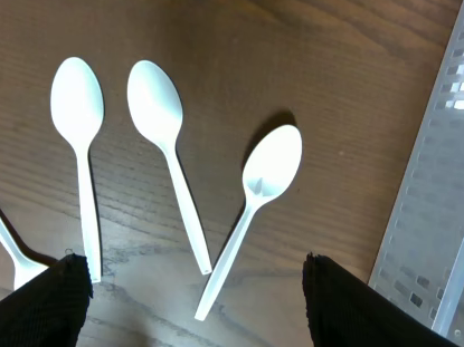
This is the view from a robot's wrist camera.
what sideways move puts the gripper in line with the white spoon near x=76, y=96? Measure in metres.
left by 0.083 m
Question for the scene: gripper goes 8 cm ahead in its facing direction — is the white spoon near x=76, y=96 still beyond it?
yes
